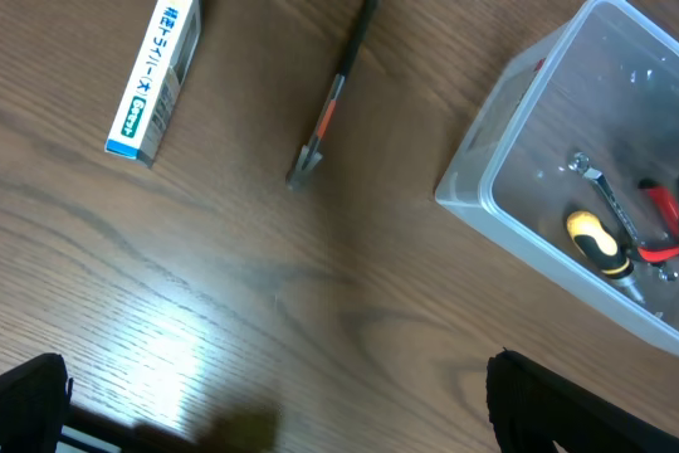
**displacement to the box near (175,25), fingertip origin, gripper axes
Options: left: 76 millimetres, down: 74 millimetres, forward: 234 millimetres | right: 76 millimetres, down: 74 millimetres, forward: 234 millimetres | left: 76 millimetres, up: 74 millimetres, forward: 234 millimetres | right: 76 millimetres, up: 74 millimetres, forward: 234 millimetres**
left: 76 millimetres, up: 74 millimetres, forward: 234 millimetres

**In 3D, how far are the fingertips from the screwdriver near (596,244)?
Options: 215 millimetres | 410 millimetres | 112 millimetres**
410 millimetres

